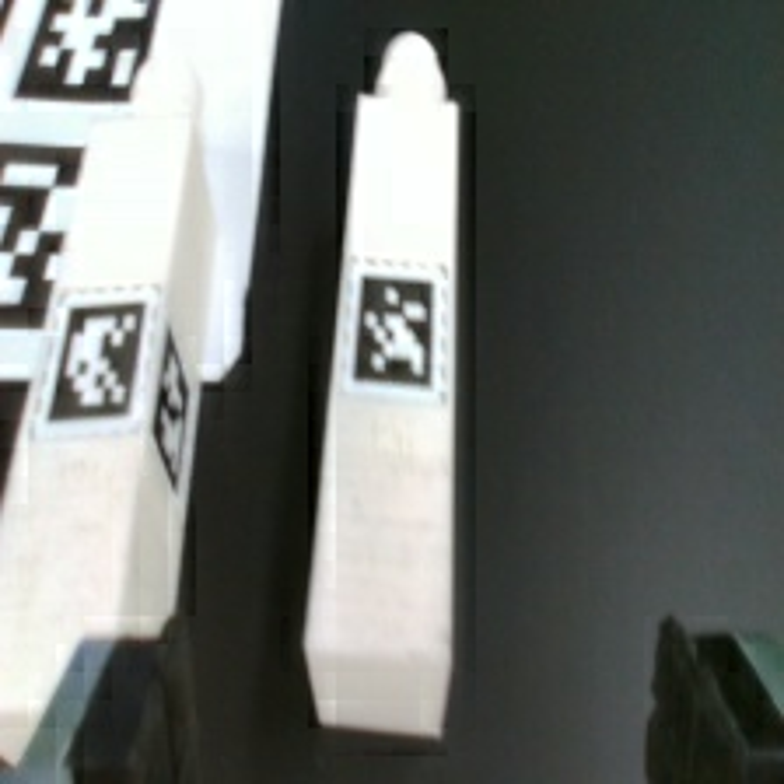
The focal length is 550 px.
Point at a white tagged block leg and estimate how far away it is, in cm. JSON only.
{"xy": [379, 607], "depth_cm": 11.6}
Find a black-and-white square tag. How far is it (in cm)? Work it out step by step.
Pixel: (82, 50)
Edge pixels: (29, 50), (145, 50)
Apparent size = 145 − 29 = 116 px
True size ≈ 4.7 cm
Depth = focal length × true size / apparent size = 550 × 4.7 / 116 = 22.3 cm
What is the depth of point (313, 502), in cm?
16.1
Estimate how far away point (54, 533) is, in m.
0.124
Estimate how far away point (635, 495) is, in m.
0.162
